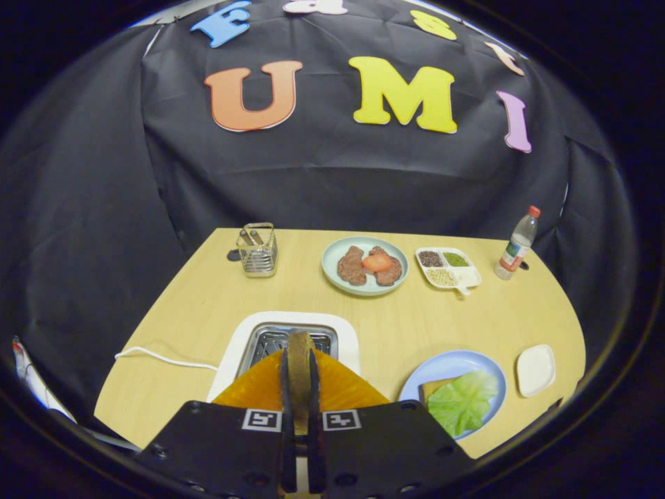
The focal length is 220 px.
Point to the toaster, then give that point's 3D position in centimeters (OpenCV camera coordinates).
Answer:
(245, 339), at (-8.2, 10.0, 18.7)

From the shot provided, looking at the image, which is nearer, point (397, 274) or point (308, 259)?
point (397, 274)

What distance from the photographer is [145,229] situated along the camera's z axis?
0.56 meters

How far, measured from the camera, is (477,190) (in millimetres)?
704

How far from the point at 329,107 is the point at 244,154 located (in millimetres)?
327

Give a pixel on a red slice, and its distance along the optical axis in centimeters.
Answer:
(377, 262), 52.0 centimeters

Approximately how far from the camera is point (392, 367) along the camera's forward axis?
1.029 ft

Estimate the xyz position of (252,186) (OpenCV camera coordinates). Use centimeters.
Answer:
(-26.7, -24.8, 69.8)

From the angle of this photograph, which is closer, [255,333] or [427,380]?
[255,333]

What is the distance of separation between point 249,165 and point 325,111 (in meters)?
0.32

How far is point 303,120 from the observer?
1.917ft

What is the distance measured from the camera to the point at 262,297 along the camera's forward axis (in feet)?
1.46

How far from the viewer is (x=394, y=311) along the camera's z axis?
0.42 meters

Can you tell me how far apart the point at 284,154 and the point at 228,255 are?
0.40 meters

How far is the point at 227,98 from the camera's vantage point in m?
0.49

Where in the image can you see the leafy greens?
(463, 400)

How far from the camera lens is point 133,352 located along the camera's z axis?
9.93 inches

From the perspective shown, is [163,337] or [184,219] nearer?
[163,337]

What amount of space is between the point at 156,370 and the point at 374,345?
1.322 ft

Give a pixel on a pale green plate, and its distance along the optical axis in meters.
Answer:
(331, 267), 0.525 meters

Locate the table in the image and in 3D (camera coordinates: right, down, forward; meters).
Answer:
(204, 305), at (-0.271, 0.137, 0.405)

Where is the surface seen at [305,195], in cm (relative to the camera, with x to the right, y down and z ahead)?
(-8.7, -20.9, 73.3)

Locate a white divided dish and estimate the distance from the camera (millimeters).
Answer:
[467,277], 491 millimeters
